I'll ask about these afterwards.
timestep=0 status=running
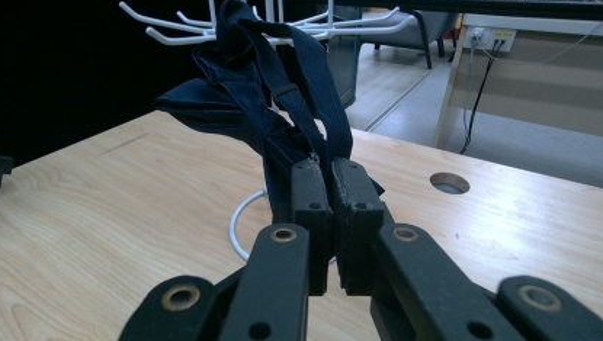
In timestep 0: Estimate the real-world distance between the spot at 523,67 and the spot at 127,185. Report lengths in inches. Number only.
55.0

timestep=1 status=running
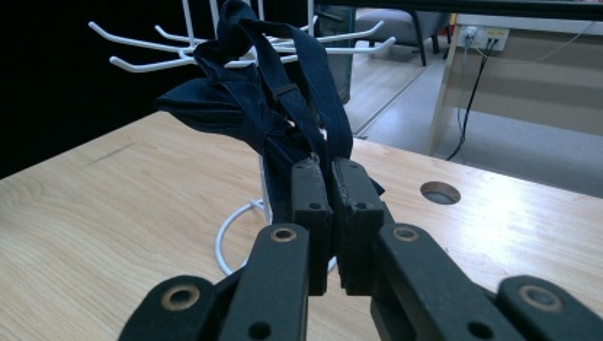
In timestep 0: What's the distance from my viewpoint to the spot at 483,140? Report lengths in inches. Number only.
71.6

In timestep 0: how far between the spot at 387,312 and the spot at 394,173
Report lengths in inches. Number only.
14.9

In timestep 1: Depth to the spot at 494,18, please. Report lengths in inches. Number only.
45.1

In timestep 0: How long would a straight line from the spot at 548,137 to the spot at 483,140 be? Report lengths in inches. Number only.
15.4

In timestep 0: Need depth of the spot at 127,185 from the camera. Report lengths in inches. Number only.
16.4

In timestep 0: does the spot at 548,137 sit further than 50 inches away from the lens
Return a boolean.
True

